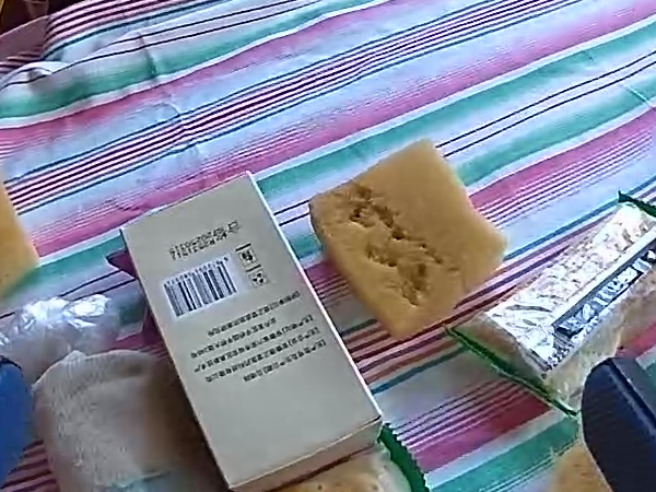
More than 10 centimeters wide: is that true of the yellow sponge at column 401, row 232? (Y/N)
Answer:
N.
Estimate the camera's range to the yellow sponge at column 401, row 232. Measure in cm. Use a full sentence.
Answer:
The estimated depth of the yellow sponge at column 401, row 232 from the camera is 26.2 centimeters.
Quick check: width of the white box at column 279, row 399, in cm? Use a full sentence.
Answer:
The white box at column 279, row 399 is approximately 4.9 centimeters in width.
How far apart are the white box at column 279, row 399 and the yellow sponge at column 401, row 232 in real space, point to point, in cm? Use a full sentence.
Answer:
The Euclidean distance from the white box at column 279, row 399 to the yellow sponge at column 401, row 232 measures 9.6 centimeters.
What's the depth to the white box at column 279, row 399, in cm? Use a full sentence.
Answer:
Seen from the camera, the white box at column 279, row 399 lies at a depth of 18.9 centimeters.
